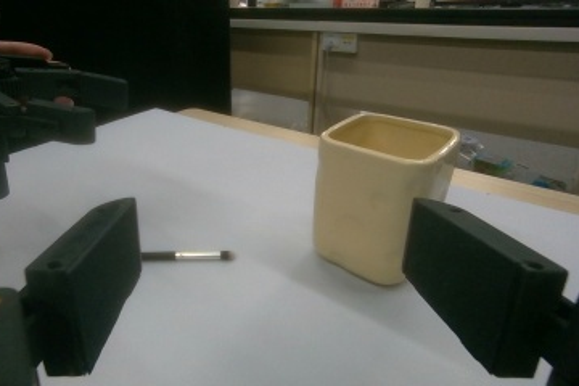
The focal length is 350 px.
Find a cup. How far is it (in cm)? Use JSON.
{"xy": [388, 156], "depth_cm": 22.5}
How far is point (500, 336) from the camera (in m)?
0.06
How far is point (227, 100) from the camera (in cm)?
149.9
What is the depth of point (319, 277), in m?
0.29
